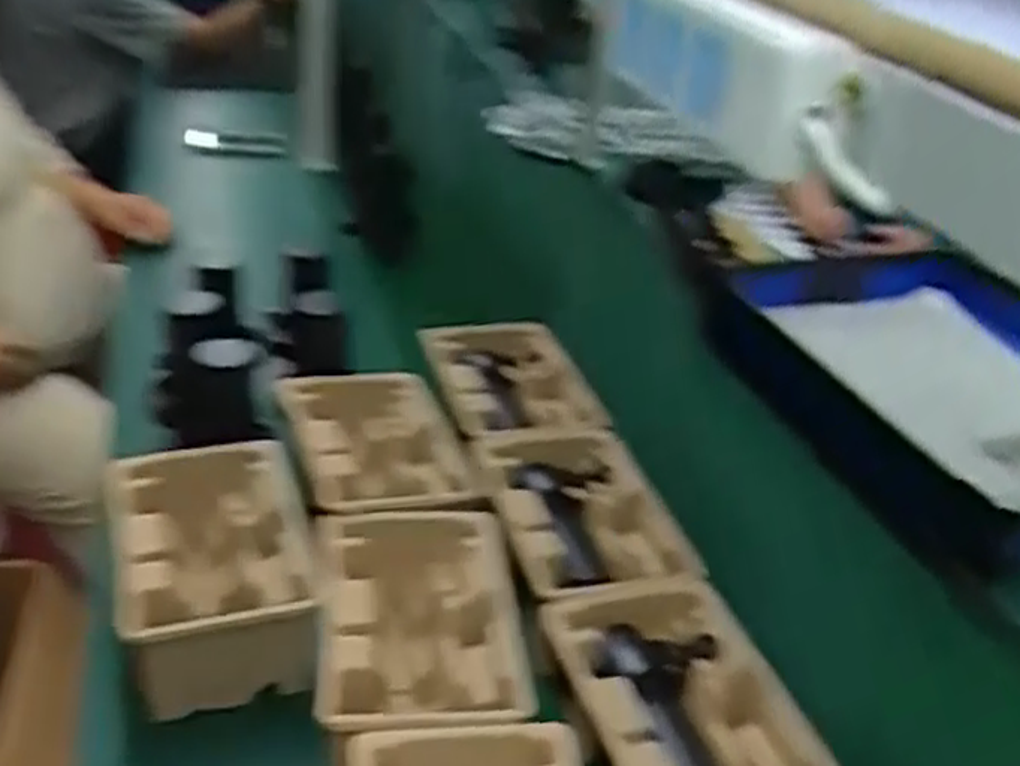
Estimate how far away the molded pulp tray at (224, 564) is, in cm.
86.3
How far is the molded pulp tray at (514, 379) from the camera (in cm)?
115.0
